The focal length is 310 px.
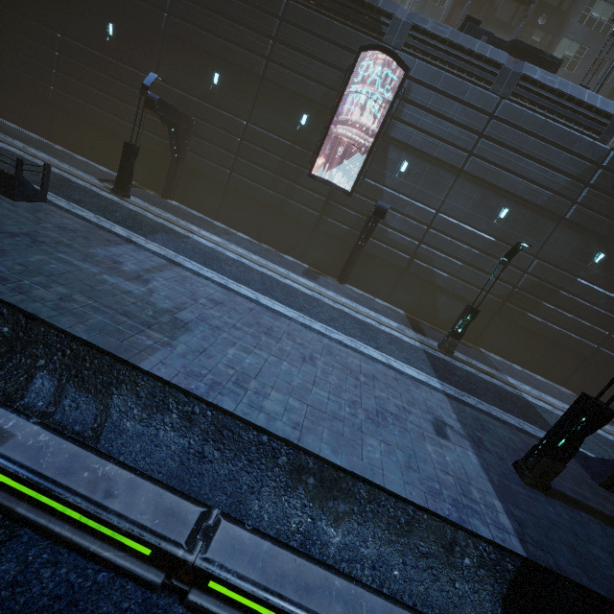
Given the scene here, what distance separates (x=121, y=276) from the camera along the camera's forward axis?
798cm

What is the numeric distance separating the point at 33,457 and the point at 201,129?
62.2 ft

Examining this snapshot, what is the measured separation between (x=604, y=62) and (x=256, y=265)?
113ft

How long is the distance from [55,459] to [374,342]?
9697 millimetres

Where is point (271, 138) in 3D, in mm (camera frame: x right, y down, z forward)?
(-1998, -9606, 17516)

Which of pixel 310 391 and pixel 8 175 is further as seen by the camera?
pixel 8 175

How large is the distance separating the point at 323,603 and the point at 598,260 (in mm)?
21321

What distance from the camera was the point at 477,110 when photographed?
1585 centimetres

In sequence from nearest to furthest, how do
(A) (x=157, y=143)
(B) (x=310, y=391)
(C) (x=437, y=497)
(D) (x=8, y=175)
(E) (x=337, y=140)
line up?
1. (C) (x=437, y=497)
2. (B) (x=310, y=391)
3. (D) (x=8, y=175)
4. (E) (x=337, y=140)
5. (A) (x=157, y=143)

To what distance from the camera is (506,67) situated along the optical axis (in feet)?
50.1

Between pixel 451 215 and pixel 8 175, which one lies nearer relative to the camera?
pixel 8 175

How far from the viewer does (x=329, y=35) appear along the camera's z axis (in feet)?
51.7

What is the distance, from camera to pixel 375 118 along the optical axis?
54.0 feet

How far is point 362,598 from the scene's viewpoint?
3936 millimetres

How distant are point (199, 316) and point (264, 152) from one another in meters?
13.5

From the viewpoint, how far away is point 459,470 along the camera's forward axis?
21.8 ft

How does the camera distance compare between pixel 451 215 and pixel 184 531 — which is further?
pixel 451 215

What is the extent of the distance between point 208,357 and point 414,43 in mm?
18673

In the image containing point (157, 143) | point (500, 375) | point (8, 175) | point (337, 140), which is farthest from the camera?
point (157, 143)

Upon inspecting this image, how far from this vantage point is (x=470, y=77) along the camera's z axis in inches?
621

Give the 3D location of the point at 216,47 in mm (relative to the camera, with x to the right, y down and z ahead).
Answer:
(-4933, -14119, 16703)

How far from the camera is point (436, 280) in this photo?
1827cm

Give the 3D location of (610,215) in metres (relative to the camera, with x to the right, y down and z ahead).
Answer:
(15.84, -4.78, 16.02)
